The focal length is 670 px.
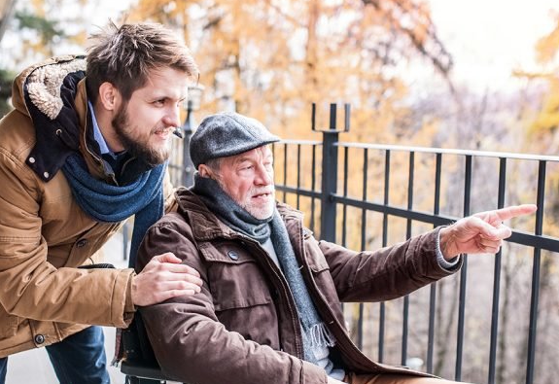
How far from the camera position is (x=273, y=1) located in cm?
1004

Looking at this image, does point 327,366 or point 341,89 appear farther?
point 341,89

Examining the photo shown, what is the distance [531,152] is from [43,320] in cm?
767

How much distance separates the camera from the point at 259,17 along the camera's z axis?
1009 cm

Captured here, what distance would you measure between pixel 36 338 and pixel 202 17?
9.46m

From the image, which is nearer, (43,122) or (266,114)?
(43,122)

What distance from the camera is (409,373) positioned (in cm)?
155

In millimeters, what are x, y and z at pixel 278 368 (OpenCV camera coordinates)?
(-2, 341, 1280)

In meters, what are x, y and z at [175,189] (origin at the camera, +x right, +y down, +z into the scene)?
(-0.27, -0.01, 1.76)

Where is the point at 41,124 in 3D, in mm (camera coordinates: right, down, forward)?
(-491, -138, 1362)

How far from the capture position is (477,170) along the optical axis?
927 centimetres

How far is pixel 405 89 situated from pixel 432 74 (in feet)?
1.46

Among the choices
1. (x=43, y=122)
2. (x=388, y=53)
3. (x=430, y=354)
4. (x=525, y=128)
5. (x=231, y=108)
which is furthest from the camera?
(x=388, y=53)

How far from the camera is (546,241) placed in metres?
1.74

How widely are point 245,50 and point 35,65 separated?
355 inches

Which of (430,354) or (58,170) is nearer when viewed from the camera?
(58,170)

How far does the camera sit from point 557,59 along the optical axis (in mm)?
7589

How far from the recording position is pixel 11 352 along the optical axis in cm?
150

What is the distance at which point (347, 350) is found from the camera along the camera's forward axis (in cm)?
157

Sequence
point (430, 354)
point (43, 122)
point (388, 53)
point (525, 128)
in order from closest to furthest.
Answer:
point (43, 122) < point (430, 354) < point (525, 128) < point (388, 53)

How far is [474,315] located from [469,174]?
26.5ft

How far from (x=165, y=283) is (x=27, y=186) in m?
0.35

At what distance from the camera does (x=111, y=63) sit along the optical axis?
1379 mm
